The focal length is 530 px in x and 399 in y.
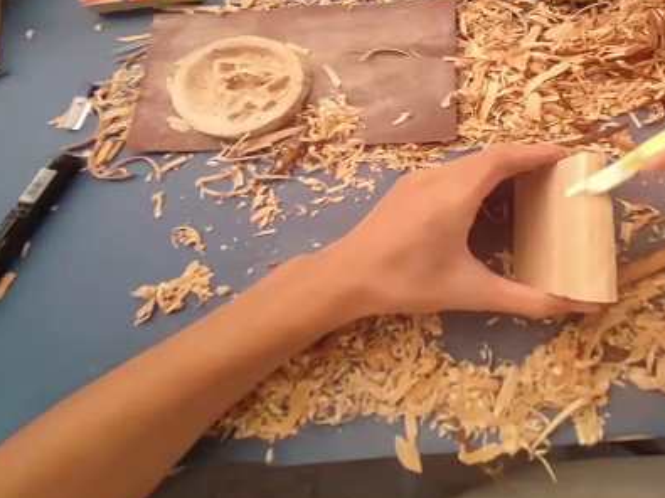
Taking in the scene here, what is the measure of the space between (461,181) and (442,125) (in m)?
0.09

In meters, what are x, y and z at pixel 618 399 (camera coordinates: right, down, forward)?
(0.141, 0.099, 0.277)

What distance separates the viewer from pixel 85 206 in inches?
15.96

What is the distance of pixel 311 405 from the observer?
33.6cm

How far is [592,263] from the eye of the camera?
21.6 centimetres

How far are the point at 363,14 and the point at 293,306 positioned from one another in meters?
0.25

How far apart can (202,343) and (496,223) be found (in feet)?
0.54

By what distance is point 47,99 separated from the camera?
43.1 cm

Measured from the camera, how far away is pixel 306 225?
348 mm

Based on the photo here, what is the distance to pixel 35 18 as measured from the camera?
0.44 m

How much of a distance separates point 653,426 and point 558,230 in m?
0.14

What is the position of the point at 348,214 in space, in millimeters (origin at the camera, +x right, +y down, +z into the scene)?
(10, -27, 339)

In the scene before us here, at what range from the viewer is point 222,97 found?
1.172 feet

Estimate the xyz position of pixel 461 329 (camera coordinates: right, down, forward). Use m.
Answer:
(0.071, 0.057, 0.310)

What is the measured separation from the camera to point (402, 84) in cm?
32.1

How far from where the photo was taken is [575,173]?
0.22m
